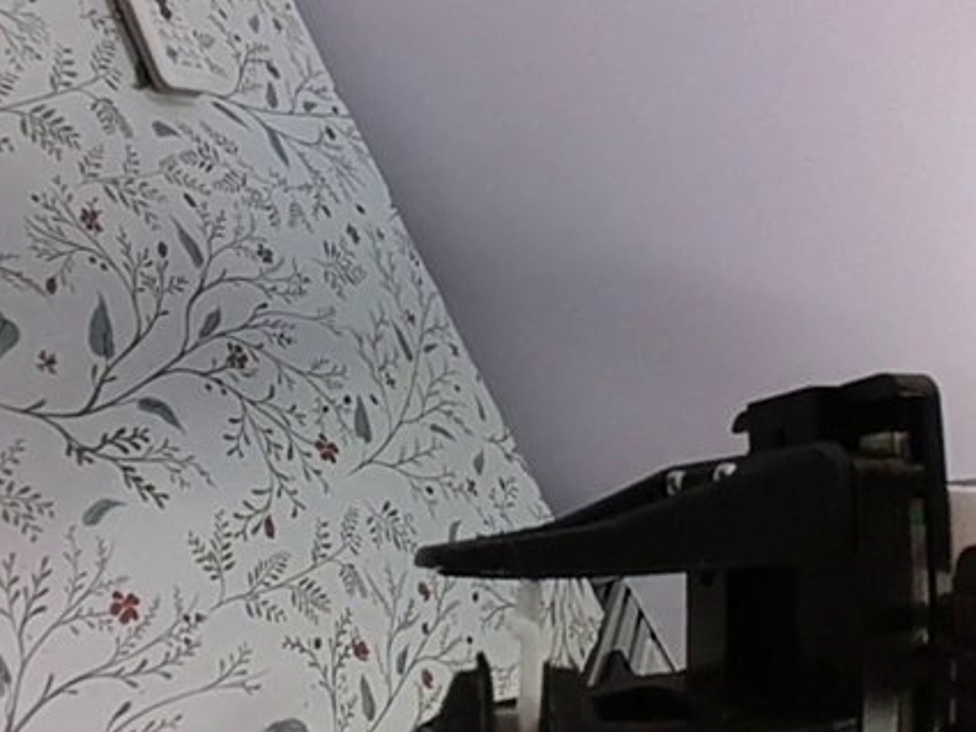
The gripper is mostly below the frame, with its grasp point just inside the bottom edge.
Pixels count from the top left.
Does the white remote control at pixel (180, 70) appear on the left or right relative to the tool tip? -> Left.
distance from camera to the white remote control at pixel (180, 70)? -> 0.427 m.
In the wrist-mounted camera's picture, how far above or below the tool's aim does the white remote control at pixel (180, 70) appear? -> 0.029 m up.
